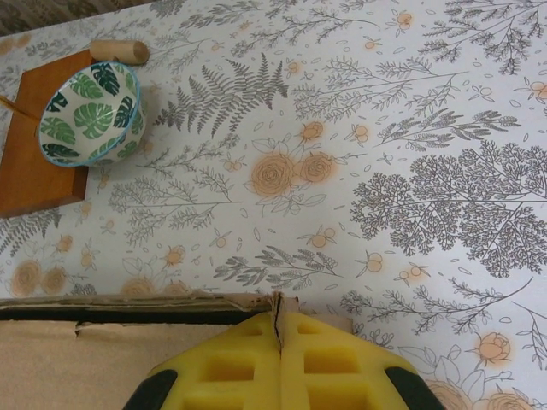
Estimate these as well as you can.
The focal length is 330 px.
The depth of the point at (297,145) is 0.315 m.
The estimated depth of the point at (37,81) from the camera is 0.439 m.
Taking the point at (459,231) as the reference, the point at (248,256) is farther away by 0.042 m.
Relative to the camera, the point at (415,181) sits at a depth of 0.272 m.
